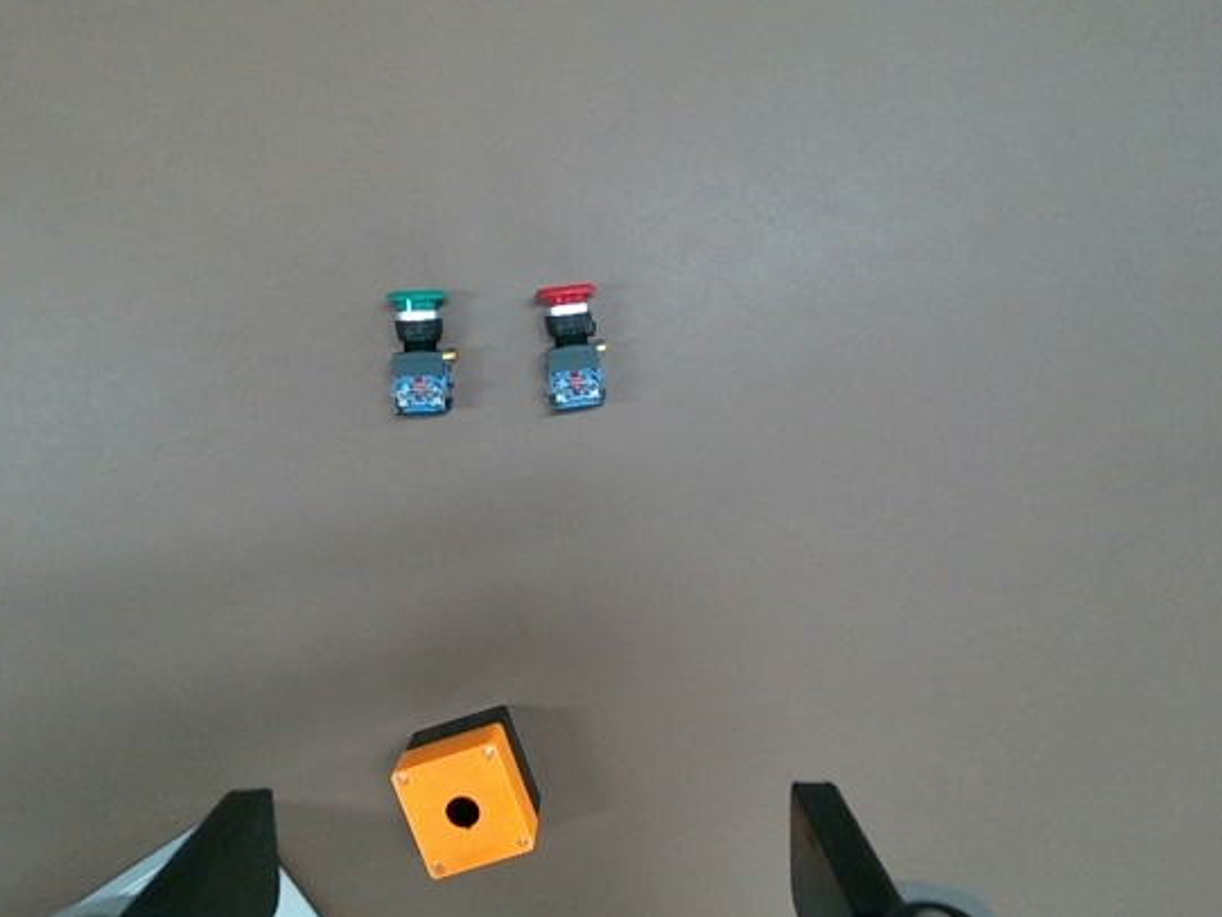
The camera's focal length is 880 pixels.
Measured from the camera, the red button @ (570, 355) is fifty-five centimetres away.
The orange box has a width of eight centimetres.
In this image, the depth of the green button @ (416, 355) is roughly fifty-five centimetres.
